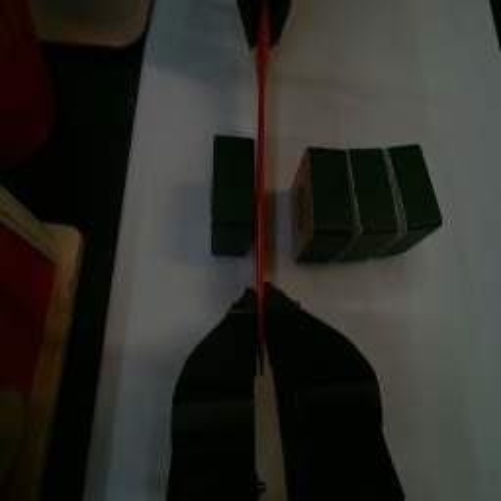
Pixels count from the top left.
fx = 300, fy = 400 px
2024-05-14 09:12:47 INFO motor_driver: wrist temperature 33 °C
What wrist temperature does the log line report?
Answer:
The log line reports a wrist temperature of 33 °C.
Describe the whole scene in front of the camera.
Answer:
A dimly lit view looks down on a pale, flat surface with dark green block-like pieces on it. A thin red blade-like object held by black gripper jaws runs between one piece on the left and a group on the right. Along the left edge there are other items, including some that are red and some that look like wood.
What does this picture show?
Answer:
A black gripper holds a thin red object between dark green block-like pieces on a pale surface.
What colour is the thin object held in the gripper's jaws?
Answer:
Red
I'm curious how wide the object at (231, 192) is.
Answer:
2 centimeters
